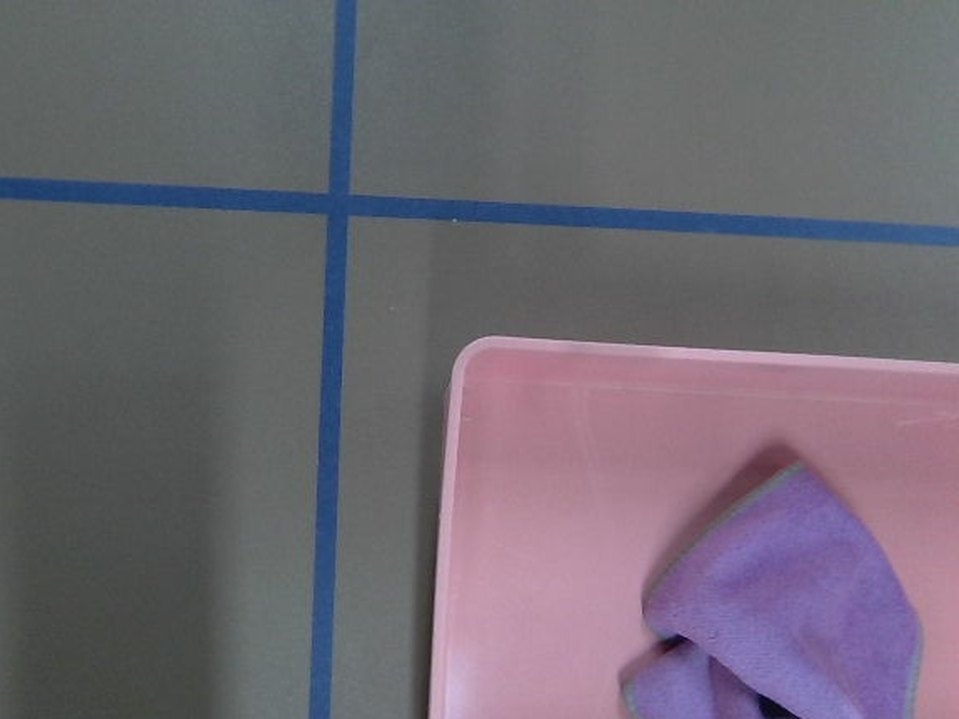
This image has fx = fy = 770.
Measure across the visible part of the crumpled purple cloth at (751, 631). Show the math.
Actual size ≈ 13.0 cm
Endpoints: (654, 631), (921, 631)
Size in the image = 921 − 654 = 267 px
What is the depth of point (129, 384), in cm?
36.2
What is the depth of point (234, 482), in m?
0.366
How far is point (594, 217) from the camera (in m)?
0.382
